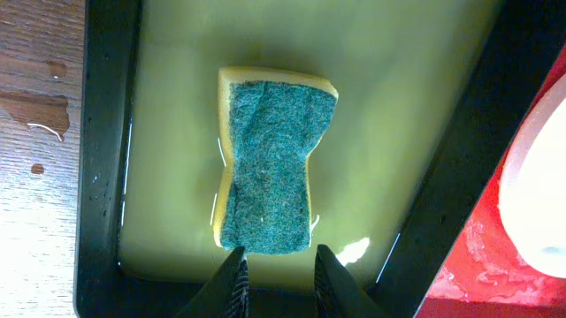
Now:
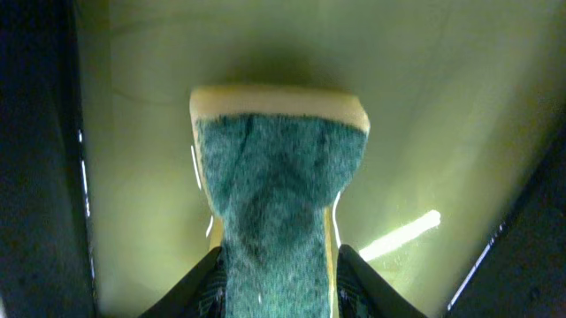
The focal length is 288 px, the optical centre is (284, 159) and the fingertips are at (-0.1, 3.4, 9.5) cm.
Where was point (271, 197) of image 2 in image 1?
[276, 137]
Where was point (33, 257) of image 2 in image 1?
[95, 185]
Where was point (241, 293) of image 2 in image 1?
[247, 219]
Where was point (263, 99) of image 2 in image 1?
[271, 77]
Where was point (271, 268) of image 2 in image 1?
[272, 193]
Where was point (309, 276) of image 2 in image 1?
[296, 205]
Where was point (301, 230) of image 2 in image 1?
[291, 168]
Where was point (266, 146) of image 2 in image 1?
[275, 101]
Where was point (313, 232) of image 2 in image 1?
[299, 173]
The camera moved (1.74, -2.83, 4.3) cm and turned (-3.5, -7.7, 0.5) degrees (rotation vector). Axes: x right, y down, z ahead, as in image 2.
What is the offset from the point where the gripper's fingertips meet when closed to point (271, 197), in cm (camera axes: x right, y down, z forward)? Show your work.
Same point in image 1: (276, 137)
Lens distortion: small
Without the rotation = (276, 137) rotated by (3.5, 7.7, -0.5) degrees = (315, 119)
Parallax in y = 119 - 197 = -78 px
Pixels from centre = 119 - 159 = -40 px
Depth = (focal length * move down - pixels from centre * move ahead) / parallax = (288 * (-2.83) - (-40) * 4.3) / (-78) = (-815.04 - (-172)) / (-78) = -643.04 / (-78) = 8.2 cm
Right of the camera = (x - centre x) * depth / focal length = (271 - 284) * 8.2 / 288 = -0.4 cm
Down from the camera = (y - centre y) * depth / focal length = (197 - 159) * 8.2 / 288 = 1.1 cm
Offset = (right, down, depth) - fingertips = (-0.4, 1.1, 8.2) - (-0.1, 3.4, 9.5) = (-0.3, -2.3, -1.3) cm
Between the fingers? no
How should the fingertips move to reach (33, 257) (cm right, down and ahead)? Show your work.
Same point in image 1: (95, 185)
Lens distortion: small
Without the rotation = (95, 185) rotated by (3.5, 7.7, -0.5) degrees = (147, 167)
Parallax in x = 147 - 33 = 114 px
Pixels from centre = 147 - 284 = -137 px
Depth = (focal length * move right - pixels from centre * move ahead) / parallax = (288 * 1.74 - (-137) * 4.3) / 114 = (501.12 - (-589.1)) / 114 = 1090.22 / 114 = 9.6 cm
Right of the camera: about -8.5 cm
Down from the camera: about 3.3 cm
Offset = (right, down, depth) - fingertips = (-8.5, 3.3, 9.6) - (-0.1, 3.4, 9.5) = (-8.4, -0.1, 0.1) cm
Between the fingers? no
